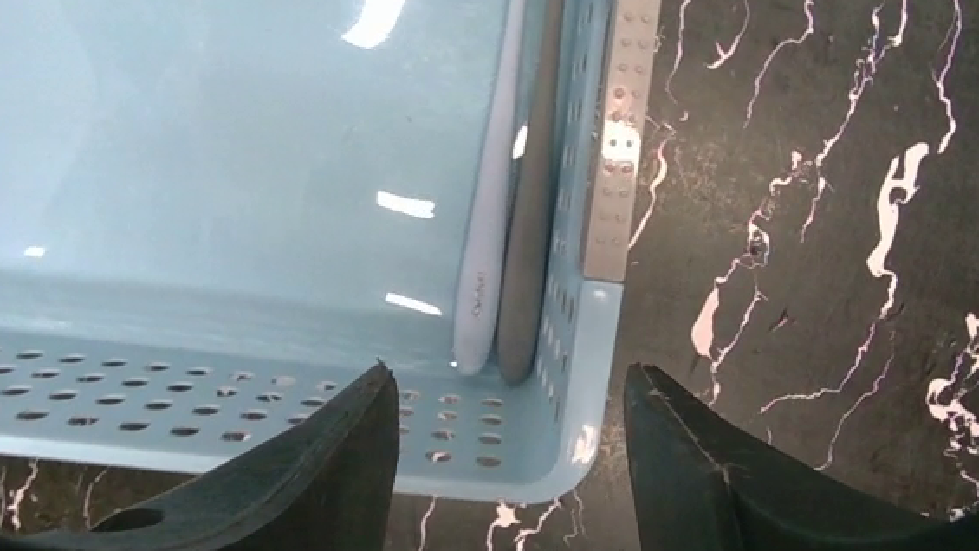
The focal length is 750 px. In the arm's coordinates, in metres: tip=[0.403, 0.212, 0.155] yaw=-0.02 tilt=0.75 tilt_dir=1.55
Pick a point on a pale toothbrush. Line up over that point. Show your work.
Pale toothbrush: pixel (477, 293)
Spot straight below the gripper: (514, 286)
Offset right in the picture: about -0.014 m
Offset up in the picture: about -0.003 m
Picture right, in the arm's axes = (cos(yaw), sin(yaw)) = (cos(-0.02), sin(-0.02)) = (1.000, -0.020)
Picture up, in the arm's axes = (-sin(yaw), cos(yaw)) = (0.020, 1.000)
Move = offset right * picture right + offset up * picture up = -0.014 * (1.000, -0.020) + (-0.003) * (0.020, 1.000) = (-0.014, -0.003) m
Target = tip + move = (0.403, 0.212) + (-0.014, -0.003) = (0.389, 0.209) m
Length of the move = sqrt((-0.014)^2 + (-0.003)^2) = 0.014 m
Lined up already (within 0.02 m)? 0.014 < 0.02, so yes
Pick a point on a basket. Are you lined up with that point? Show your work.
Basket: pixel (141, 63)
Spot straight below the gripper: (514, 286)
Offset right in the picture: about -0.133 m
Offset up in the picture: about 0.081 m
Picture right, in the arm's axes = (cos(yaw), sin(yaw)) = (cos(-0.02), sin(-0.02)) = (1.000, -0.020)
Picture up, in the arm's axes = (-sin(yaw), cos(yaw)) = (0.020, 1.000)
Move = offset right * picture right + offset up * picture up = -0.133 * (1.000, -0.020) + 0.081 * (0.020, 1.000) = (-0.131, 0.084) m
Target = tip + move = (0.403, 0.212) + (-0.131, 0.084) = (0.272, 0.296) m
Length of the move = sqrt((-0.131)^2 + 0.084^2) = 0.156 m
Lined up (within 0.02 m)? 0.156 >= 0.02, so no
